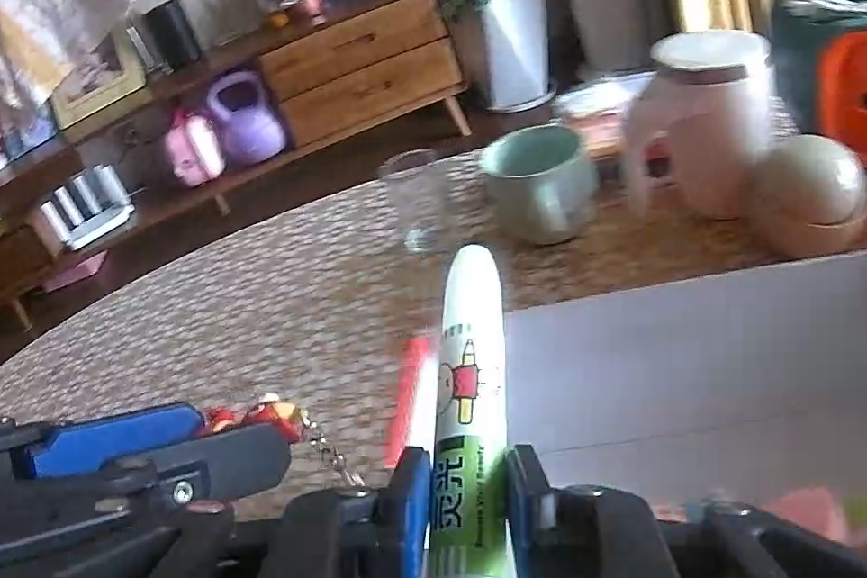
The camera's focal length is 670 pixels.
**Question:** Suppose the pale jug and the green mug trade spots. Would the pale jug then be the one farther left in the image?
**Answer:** yes

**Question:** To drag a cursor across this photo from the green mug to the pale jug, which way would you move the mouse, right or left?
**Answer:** right

